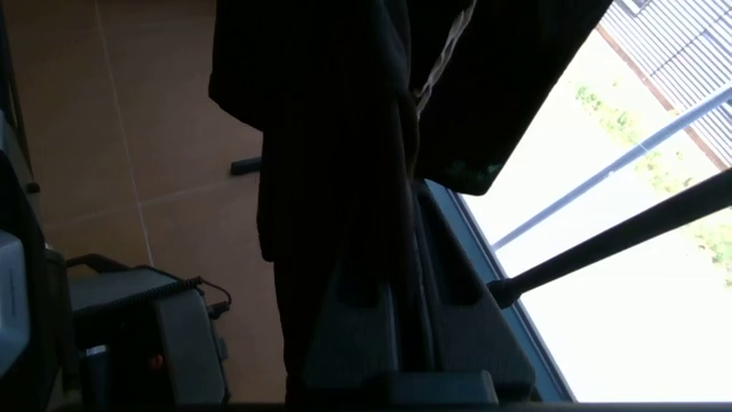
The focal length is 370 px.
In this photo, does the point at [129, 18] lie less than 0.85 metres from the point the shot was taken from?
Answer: no
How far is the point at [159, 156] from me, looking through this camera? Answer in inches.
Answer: Looks like 52 inches.
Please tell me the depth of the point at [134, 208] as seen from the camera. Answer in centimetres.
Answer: Looks like 122 centimetres.
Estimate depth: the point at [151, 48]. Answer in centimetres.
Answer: 151 centimetres.
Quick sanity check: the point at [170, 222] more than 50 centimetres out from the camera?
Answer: yes
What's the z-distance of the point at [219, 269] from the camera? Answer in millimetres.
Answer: Maybe 1188 millimetres.
